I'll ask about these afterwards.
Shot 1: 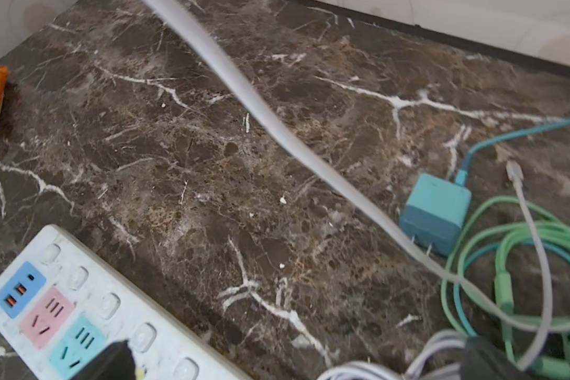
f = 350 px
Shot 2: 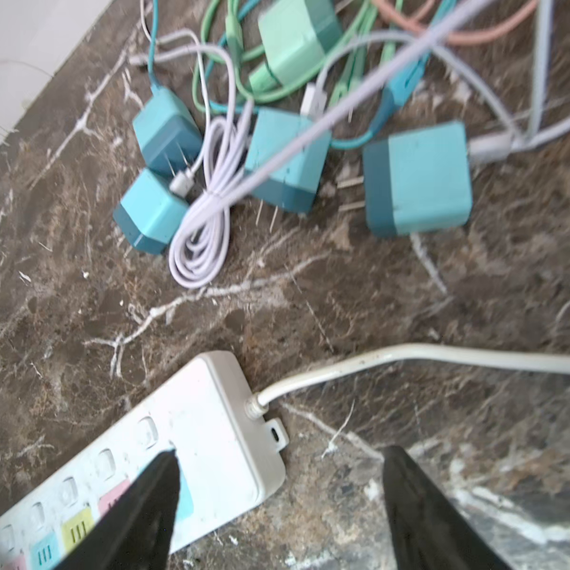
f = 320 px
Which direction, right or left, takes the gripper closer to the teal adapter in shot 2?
right

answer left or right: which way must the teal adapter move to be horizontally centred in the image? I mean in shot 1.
left

